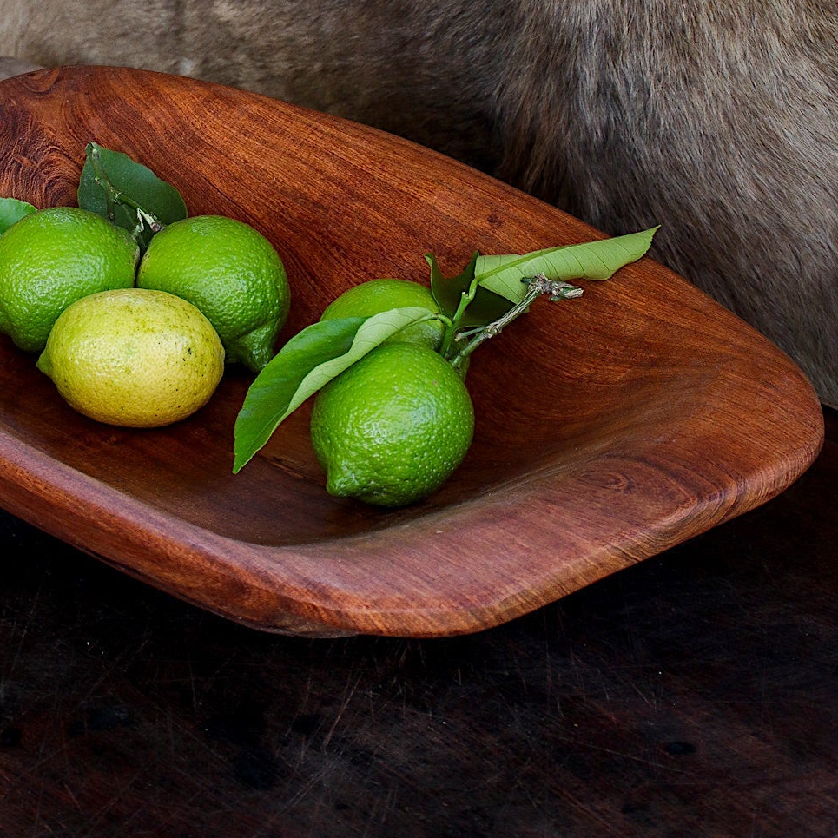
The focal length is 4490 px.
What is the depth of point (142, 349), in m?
1.789
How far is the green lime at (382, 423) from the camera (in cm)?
173.9
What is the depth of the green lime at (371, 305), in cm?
180.5
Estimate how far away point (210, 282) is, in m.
1.839
